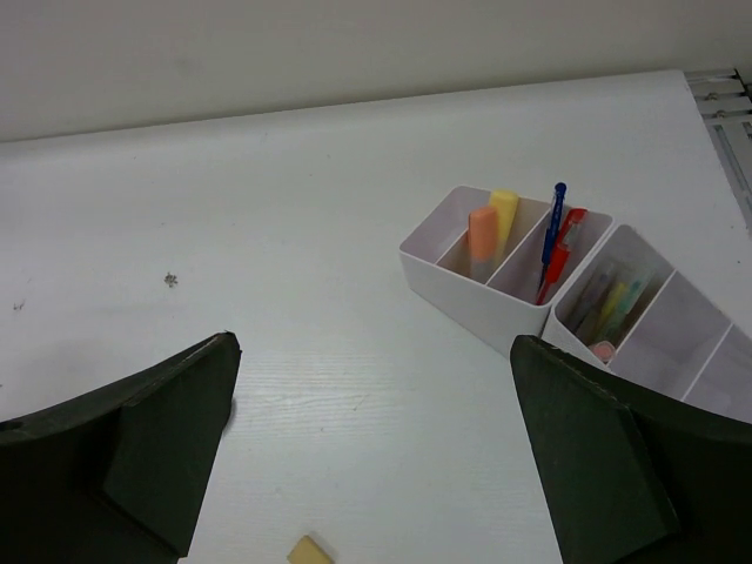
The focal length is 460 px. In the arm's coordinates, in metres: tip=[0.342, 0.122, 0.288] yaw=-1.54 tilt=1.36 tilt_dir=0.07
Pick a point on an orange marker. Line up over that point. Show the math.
Orange marker: pixel (484, 220)
Going straight down, the gripper lands at: (429, 464)
Offset right in the picture ≈ 0.061 m
Offset up in the picture ≈ 0.174 m
Picture right, in the arm's axes = (cos(yaw), sin(yaw)) = (cos(-1.54), sin(-1.54)) = (0.031, -1.000)
Picture up, in the arm's axes = (-sin(yaw), cos(yaw)) = (1.000, 0.031)
Move = offset right * picture right + offset up * picture up = 0.061 * (0.031, -1.000) + 0.174 * (1.000, 0.031) = (0.176, -0.056) m
Goal = tip + move = (0.342, 0.122) + (0.176, -0.056) = (0.518, 0.066) m
Length of the move = sqrt(0.176^2 + (-0.056)^2) = 0.185 m
Lined up already (within 0.02 m)? 0.185 >= 0.02, so no
